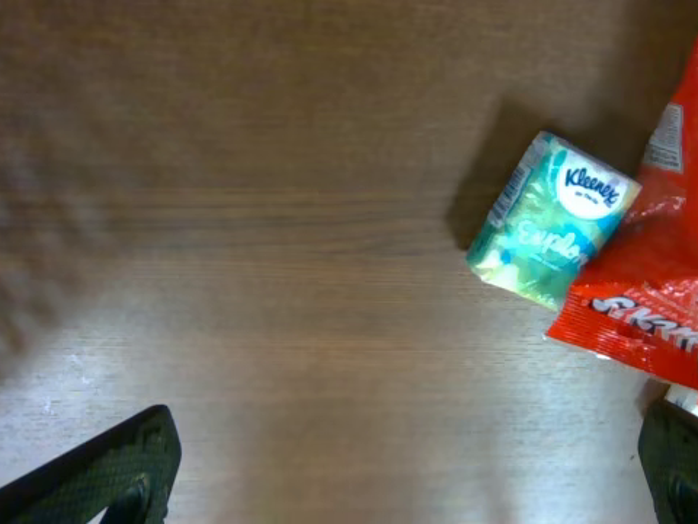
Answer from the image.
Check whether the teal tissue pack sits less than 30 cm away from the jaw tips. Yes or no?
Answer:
Yes
